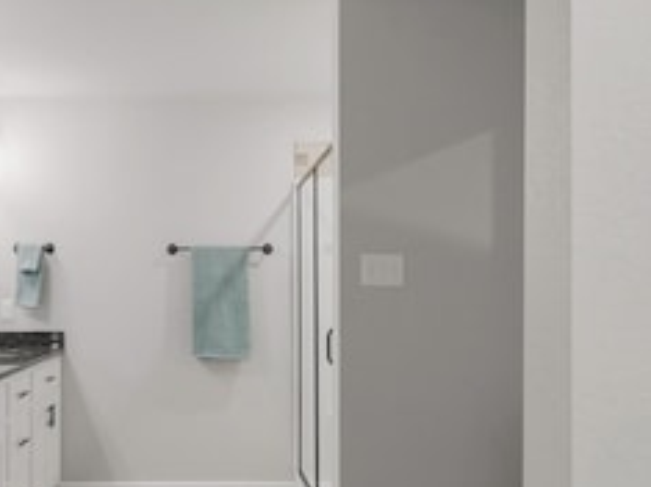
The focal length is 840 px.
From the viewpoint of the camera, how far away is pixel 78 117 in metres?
5.09

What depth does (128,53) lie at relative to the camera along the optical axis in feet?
13.7

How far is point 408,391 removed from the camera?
3252 mm

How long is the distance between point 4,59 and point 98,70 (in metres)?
0.49

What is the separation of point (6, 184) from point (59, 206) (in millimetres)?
339

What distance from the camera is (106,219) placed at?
5088 millimetres

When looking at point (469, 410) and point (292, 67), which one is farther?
point (292, 67)

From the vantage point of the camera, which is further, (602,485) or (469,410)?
(469,410)

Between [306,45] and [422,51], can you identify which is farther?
[306,45]

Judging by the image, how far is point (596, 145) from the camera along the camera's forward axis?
0.85 m

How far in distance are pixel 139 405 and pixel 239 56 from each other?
7.17ft

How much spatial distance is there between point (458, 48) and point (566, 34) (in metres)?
2.58

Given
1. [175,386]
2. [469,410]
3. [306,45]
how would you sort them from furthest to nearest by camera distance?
1. [175,386]
2. [306,45]
3. [469,410]

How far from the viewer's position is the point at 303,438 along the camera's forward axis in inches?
186

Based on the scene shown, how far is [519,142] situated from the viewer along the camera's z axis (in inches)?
133

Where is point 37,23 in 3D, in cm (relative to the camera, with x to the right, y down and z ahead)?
(-128, -97, 367)

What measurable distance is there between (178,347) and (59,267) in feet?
2.88

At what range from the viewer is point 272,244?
204 inches

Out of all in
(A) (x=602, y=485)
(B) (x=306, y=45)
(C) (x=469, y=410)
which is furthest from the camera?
(B) (x=306, y=45)

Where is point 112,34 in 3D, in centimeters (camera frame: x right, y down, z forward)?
(-100, -96, 386)

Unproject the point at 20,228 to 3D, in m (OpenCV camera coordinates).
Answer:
(-1.87, -0.09, 5.00)

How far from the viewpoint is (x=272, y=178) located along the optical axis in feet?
17.1

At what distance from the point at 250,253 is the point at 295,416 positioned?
3.38 feet
